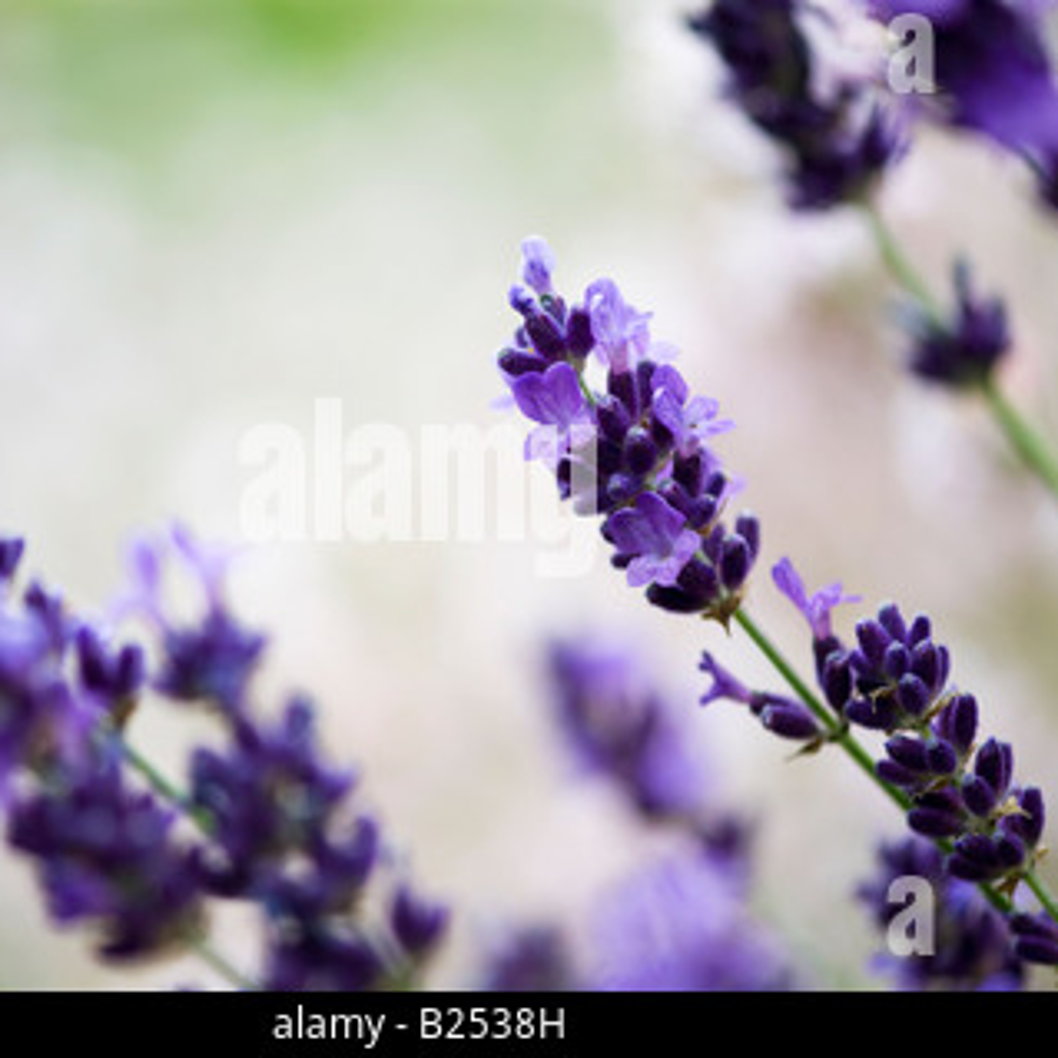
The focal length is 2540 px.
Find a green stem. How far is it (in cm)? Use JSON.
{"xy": [903, 800], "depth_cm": 21.3}
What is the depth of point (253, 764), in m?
0.250
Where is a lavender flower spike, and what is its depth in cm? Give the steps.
Position in the image: (631, 446)
Edges: (525, 253), (731, 618)
Span in pixels = √((731 - 525)² + (618 - 253)²) = 419 px
Actual span ≈ 3.5 cm
Depth = focal length × actual span / span in pixels = 2540 × 3.5 / 419 = 21.2 cm
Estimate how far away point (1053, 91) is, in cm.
23.1
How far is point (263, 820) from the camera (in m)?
0.246
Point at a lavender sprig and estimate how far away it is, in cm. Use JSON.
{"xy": [840, 671], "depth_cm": 21.6}
